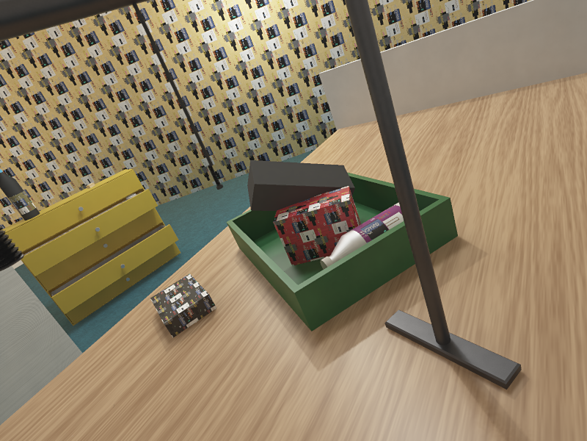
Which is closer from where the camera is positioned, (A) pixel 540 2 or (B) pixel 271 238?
(B) pixel 271 238

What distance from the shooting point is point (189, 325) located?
676 mm

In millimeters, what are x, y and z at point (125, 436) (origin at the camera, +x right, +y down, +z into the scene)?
(-230, 294, 500)

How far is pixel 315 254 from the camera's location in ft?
2.33

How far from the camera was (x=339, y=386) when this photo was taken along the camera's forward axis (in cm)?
44.6

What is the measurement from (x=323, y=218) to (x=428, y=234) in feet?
0.60

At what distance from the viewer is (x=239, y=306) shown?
26.66 inches

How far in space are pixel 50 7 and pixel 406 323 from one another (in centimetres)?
46.7

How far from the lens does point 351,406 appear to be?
417mm

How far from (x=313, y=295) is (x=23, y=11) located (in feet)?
1.46

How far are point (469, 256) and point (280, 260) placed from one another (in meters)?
0.36

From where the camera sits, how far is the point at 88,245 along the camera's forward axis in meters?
2.25

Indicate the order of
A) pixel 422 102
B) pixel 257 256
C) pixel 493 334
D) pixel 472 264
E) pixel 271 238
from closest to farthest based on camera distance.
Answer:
pixel 493 334 → pixel 472 264 → pixel 257 256 → pixel 271 238 → pixel 422 102

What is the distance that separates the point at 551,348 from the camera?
1.289 feet

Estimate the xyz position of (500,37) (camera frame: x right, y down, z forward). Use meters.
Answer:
(0.659, -0.582, 1.167)

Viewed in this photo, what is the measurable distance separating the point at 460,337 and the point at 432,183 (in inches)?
18.66

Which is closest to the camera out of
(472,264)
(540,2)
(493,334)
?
(493,334)

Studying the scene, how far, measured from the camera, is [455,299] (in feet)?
1.65

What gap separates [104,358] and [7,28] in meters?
0.66

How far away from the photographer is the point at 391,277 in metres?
0.59

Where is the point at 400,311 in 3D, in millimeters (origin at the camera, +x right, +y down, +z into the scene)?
(148, 124, 502)

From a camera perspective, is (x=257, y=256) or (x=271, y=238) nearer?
(x=257, y=256)

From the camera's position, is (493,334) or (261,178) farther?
(261,178)
